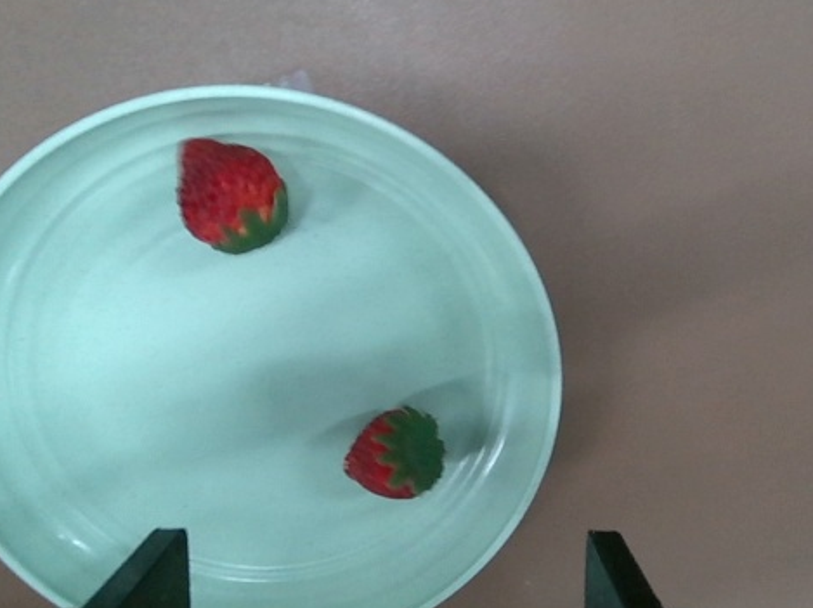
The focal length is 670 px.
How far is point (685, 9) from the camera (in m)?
0.22
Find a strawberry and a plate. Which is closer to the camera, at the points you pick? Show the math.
Strawberry: at (231, 193), depth ≈ 19.6 cm
Plate: at (127, 380), depth ≈ 22.8 cm
Compare the depths: 19.6 < 22.8
Closer: strawberry
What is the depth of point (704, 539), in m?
0.28
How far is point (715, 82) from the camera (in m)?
0.23
